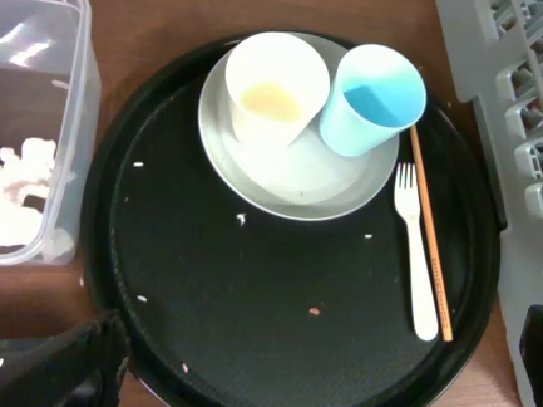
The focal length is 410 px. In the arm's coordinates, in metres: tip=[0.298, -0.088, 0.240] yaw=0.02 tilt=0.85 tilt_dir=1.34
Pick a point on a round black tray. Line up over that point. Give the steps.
Round black tray: at (240, 298)
Spot straight below the gripper: (237, 334)
Offset right in the picture ≈ 0.001 m
Offset up in the picture ≈ 0.028 m
Picture right, in the arm's axes = (cos(yaw), sin(yaw)) = (cos(0.02), sin(0.02)) = (1.000, 0.020)
Picture up, in the arm's axes = (-sin(yaw), cos(yaw)) = (-0.020, 1.000)
Move = offset right × picture right + offset up × picture up = 0.001 × (1.000, 0.020) + 0.028 × (-0.020, 1.000) = (0.000, 0.028) m
Target = tip + move = (0.298, -0.088) + (0.000, 0.028) = (0.298, -0.060) m
Distance to move = √(0.000² + 0.028²) = 0.028 m
Lined up to begin with (within 0.02 m)? 0.028 ≥ 0.02, so no
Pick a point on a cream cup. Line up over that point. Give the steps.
Cream cup: at (274, 84)
Spot straight below the gripper: (237, 334)
Offset right in the picture ≈ 0.011 m
Offset up in the picture ≈ 0.203 m
Picture right, in the arm's axes = (cos(yaw), sin(yaw)) = (cos(0.02), sin(0.02)) = (1.000, 0.020)
Picture up, in the arm's axes = (-sin(yaw), cos(yaw)) = (-0.020, 1.000)
Move = offset right × picture right + offset up × picture up = 0.011 × (1.000, 0.020) + 0.203 × (-0.020, 1.000) = (0.007, 0.203) m
Target = tip + move = (0.298, -0.088) + (0.007, 0.203) = (0.305, 0.115) m
Distance to move = √(0.007² + 0.203²) = 0.203 m
Lined up to begin with (within 0.02 m)? 0.203 ≥ 0.02, so no
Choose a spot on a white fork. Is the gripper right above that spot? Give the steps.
White fork: at (419, 260)
Spot straight below the gripper: (237, 334)
Offset right in the picture ≈ 0.159 m
Offset up in the picture ≈ 0.066 m
Picture right, in the arm's axes = (cos(yaw), sin(yaw)) = (cos(0.02), sin(0.02)) = (1.000, 0.020)
Picture up, in the arm's axes = (-sin(yaw), cos(yaw)) = (-0.020, 1.000)
Move = offset right × picture right + offset up × picture up = 0.159 × (1.000, 0.020) + 0.066 × (-0.020, 1.000) = (0.158, 0.069) m
Target = tip + move = (0.298, -0.088) + (0.158, 0.069) = (0.456, -0.019) m
Distance to move = √(0.158² + 0.069²) = 0.172 m
Lined up (within 0.02 m)? 0.172 ≥ 0.02, so no
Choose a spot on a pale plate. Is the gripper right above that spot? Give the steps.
Pale plate: at (301, 179)
Spot straight below the gripper: (237, 334)
Offset right in the picture ≈ 0.047 m
Offset up in the picture ≈ 0.134 m
Picture right, in the arm's axes = (cos(yaw), sin(yaw)) = (cos(0.02), sin(0.02)) = (1.000, 0.020)
Picture up, in the arm's axes = (-sin(yaw), cos(yaw)) = (-0.020, 1.000)
Move = offset right × picture right + offset up × picture up = 0.047 × (1.000, 0.020) + 0.134 × (-0.020, 1.000) = (0.044, 0.135) m
Target = tip + move = (0.298, -0.088) + (0.044, 0.135) = (0.342, 0.047) m
Distance to move = √(0.044² + 0.135²) = 0.142 m
Lined up (within 0.02 m)? 0.142 ≥ 0.02, so no
